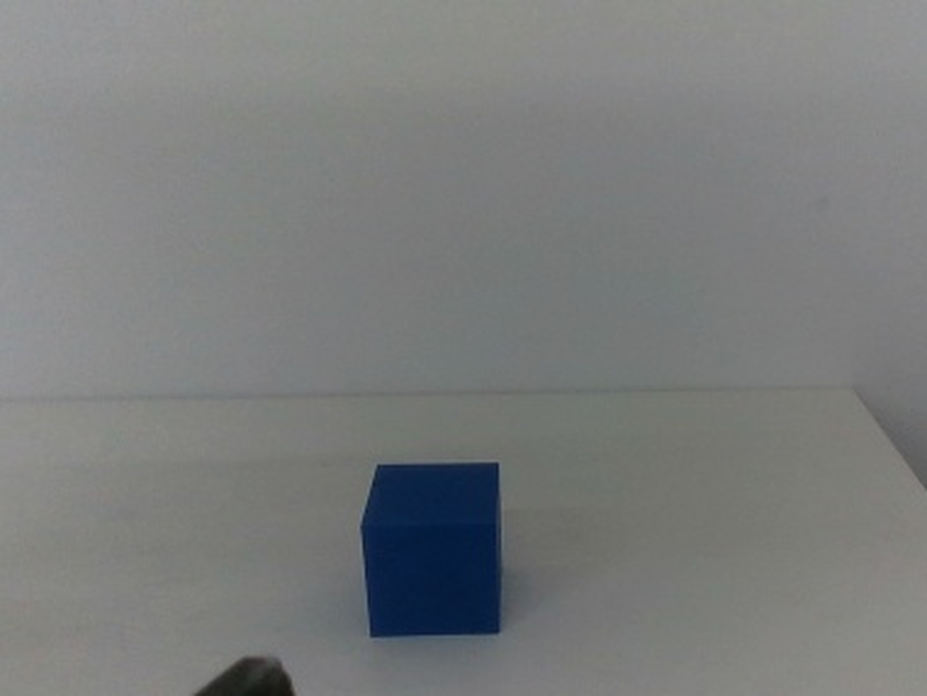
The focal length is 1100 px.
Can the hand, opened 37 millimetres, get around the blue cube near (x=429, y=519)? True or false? false
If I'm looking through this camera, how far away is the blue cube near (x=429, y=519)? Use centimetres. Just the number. 40.7
